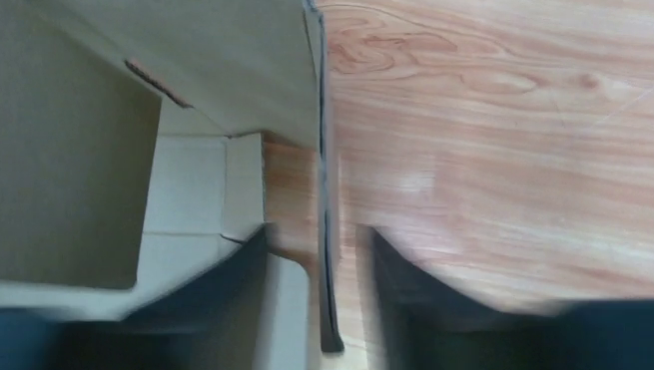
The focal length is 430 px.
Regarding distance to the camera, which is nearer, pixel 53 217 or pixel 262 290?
pixel 262 290

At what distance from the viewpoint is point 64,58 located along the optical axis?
13.5 centimetres

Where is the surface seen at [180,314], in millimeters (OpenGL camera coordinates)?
(-25, -22, -73)

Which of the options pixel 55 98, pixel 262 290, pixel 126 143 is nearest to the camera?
pixel 262 290

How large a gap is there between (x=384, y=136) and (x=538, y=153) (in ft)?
0.30

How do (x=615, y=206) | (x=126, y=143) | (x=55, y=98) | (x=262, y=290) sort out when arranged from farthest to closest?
(x=615, y=206) → (x=126, y=143) → (x=55, y=98) → (x=262, y=290)

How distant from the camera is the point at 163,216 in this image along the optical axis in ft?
0.84

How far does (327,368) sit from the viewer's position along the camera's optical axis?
25.4cm

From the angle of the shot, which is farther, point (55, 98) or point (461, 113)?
point (461, 113)

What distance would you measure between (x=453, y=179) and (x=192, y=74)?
0.529 feet

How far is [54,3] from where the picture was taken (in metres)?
0.12

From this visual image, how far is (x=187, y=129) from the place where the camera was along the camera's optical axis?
256mm

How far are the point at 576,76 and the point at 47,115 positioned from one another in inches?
10.48

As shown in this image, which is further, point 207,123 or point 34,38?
point 207,123

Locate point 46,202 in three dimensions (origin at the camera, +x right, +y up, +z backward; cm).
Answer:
(-9.2, -0.6, -13.9)

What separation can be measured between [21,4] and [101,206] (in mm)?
81

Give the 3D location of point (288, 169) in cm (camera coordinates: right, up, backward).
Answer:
(-2.3, 0.9, -25.5)

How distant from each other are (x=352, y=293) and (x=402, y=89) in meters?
0.12

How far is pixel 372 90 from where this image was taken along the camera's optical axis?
254 mm

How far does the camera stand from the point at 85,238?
0.16 metres

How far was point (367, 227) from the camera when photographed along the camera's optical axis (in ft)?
0.83

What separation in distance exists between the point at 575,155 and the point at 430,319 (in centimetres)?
22.7

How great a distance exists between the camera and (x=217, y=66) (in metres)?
0.14
